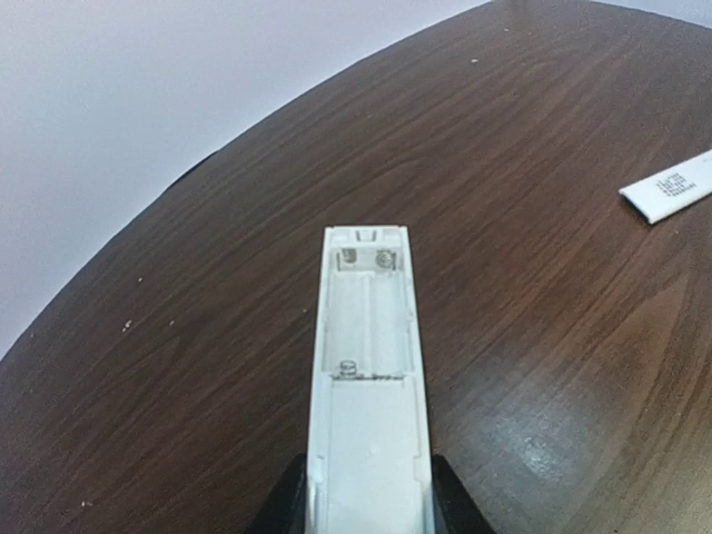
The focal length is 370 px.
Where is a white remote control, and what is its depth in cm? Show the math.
Location: (367, 378)
Edge pixels: (312, 379), (423, 379)
Size in pixels = 423 - 312 = 111 px
Real size ≈ 2.9 cm
Depth = focal length * real size / size in pixels = 370 * 2.9 / 111 = 9.7 cm
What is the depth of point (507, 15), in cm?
42.4
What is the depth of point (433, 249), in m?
0.20
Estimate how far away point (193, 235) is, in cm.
29.7
